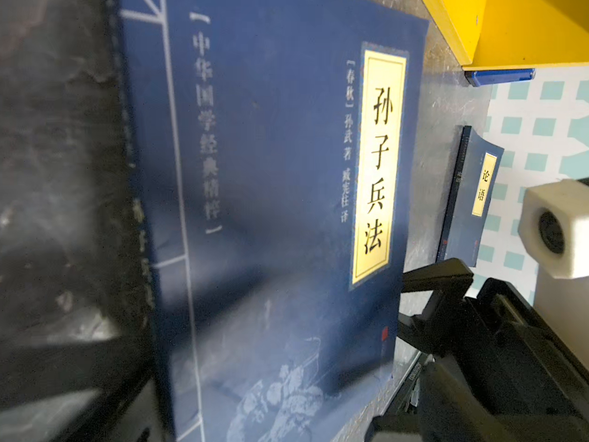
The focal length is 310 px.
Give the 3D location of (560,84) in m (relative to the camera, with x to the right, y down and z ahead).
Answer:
(0.468, -0.226, 0.545)

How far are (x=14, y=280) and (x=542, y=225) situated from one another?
7.40 inches

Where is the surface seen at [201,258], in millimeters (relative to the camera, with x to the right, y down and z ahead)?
(-24, 9, 82)

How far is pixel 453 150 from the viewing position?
402 millimetres

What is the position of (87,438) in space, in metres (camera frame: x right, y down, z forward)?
(-0.043, 0.042, 0.067)

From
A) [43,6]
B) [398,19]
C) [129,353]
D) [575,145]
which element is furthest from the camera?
[575,145]

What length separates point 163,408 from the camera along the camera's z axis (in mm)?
89

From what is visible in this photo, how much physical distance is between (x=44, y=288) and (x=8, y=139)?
0.102 ft

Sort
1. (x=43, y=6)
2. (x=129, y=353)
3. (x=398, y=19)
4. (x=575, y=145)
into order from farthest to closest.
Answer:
(x=575, y=145), (x=398, y=19), (x=129, y=353), (x=43, y=6)

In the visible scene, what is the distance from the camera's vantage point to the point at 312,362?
13.0 centimetres

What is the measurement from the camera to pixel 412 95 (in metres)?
0.143

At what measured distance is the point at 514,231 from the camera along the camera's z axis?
60.8 cm

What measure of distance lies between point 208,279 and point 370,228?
0.271 ft

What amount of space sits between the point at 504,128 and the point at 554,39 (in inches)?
13.31

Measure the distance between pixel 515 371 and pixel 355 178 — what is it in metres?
0.131

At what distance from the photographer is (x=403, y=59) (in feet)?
0.435

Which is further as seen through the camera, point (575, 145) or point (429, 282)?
point (575, 145)

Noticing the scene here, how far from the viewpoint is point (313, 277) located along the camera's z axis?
119mm

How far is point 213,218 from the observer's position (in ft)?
0.267

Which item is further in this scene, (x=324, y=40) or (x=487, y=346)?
(x=487, y=346)

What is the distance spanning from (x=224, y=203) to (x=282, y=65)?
0.041 meters

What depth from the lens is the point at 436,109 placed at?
0.971 ft
